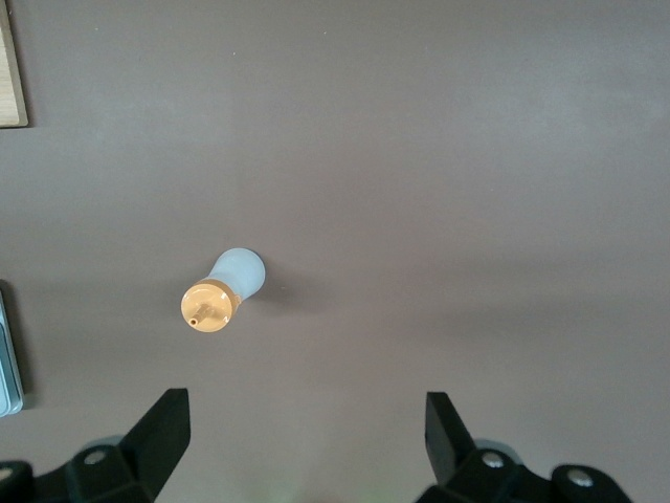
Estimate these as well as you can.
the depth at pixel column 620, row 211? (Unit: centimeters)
55.6 cm

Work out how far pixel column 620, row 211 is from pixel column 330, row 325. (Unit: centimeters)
43.5 cm

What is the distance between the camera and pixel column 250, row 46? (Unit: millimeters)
511 mm

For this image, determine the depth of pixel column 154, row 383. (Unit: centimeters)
60.3 cm

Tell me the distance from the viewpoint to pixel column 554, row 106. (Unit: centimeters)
52.7 cm

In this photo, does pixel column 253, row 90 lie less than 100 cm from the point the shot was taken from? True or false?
True

